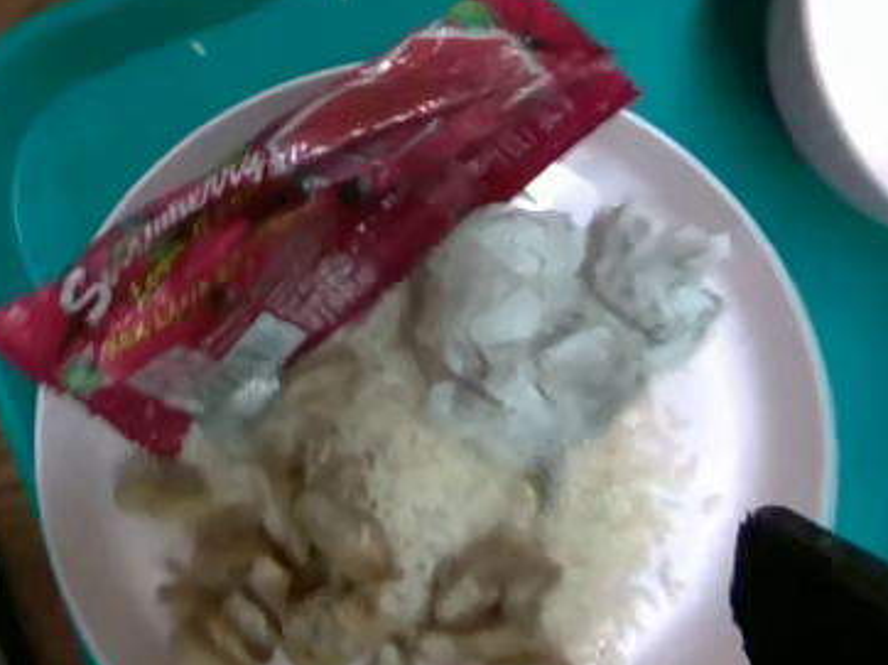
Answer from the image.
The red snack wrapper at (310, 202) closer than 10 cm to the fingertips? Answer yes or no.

Yes

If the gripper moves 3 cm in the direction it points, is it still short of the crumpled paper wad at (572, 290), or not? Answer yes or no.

Yes

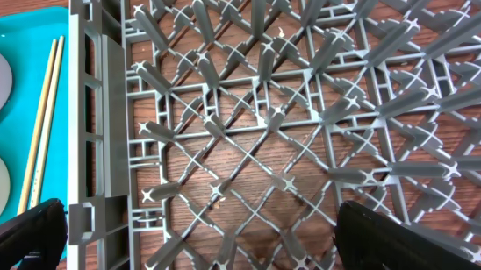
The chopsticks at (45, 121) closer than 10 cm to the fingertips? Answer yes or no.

No

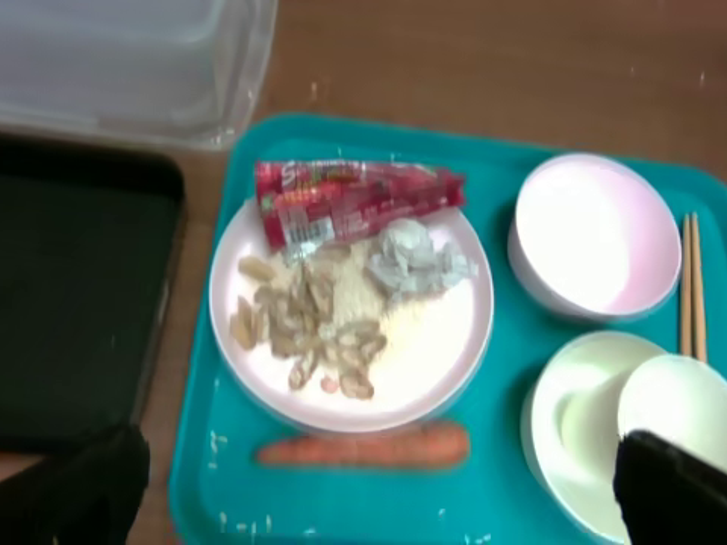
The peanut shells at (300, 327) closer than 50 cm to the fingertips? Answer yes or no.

Yes

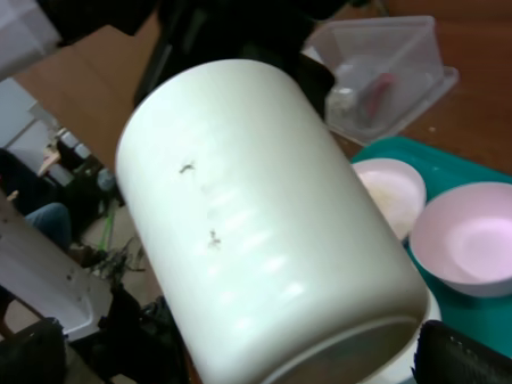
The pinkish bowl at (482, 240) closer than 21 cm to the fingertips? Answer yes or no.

No

